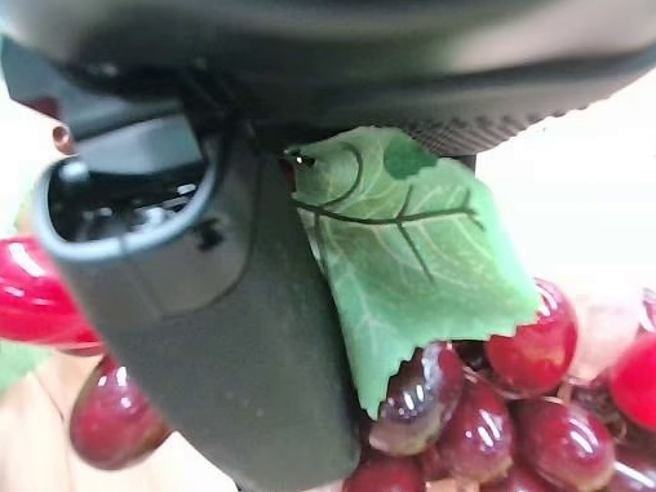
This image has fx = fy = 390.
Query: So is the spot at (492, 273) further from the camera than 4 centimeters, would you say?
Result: Yes.
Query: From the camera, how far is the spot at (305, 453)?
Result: Approximately 7.3 centimeters.
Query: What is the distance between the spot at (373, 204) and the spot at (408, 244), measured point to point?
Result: Approximately 1.0 centimeters.
